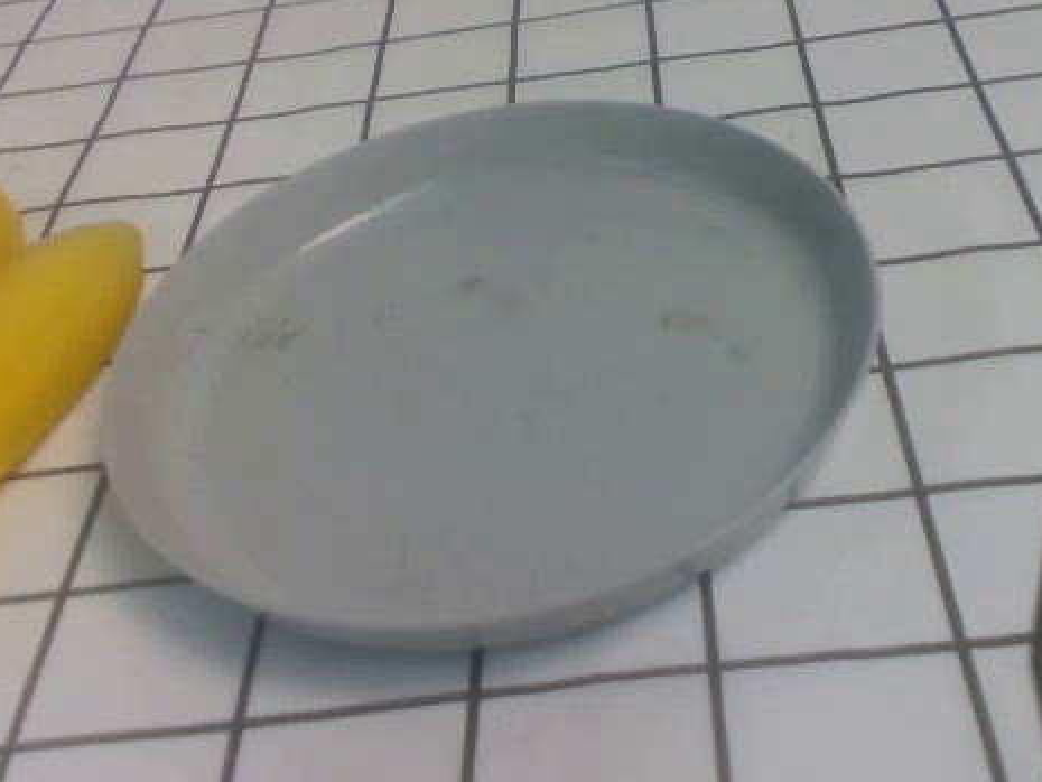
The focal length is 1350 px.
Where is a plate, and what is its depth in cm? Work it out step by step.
Position in the image: (509, 366)
Endpoints: (110, 473), (874, 283)
Size in the image = √((874 − 110)² + (473 − 283)²) = 787 px
Physical size ≈ 19.0 cm
Distance from the camera = focal length × physical size / size in the image = 1350 × 19.0 / 787 = 32.6 cm
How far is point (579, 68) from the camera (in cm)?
47.3
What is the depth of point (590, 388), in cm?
34.3
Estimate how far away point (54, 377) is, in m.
0.346
